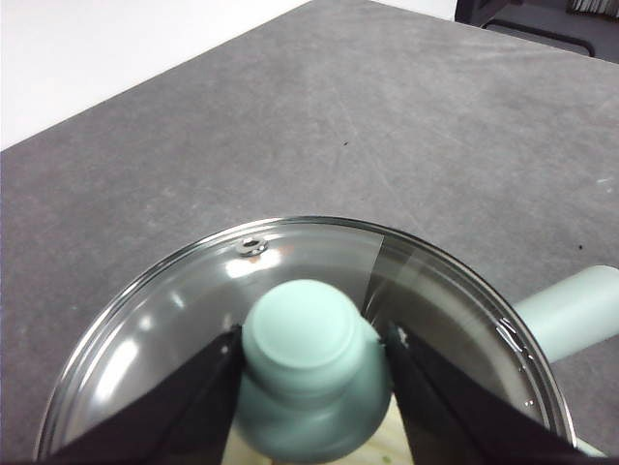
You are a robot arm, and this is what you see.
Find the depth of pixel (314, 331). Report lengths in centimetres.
11.1 centimetres

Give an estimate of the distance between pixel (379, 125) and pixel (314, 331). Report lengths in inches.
16.6 inches

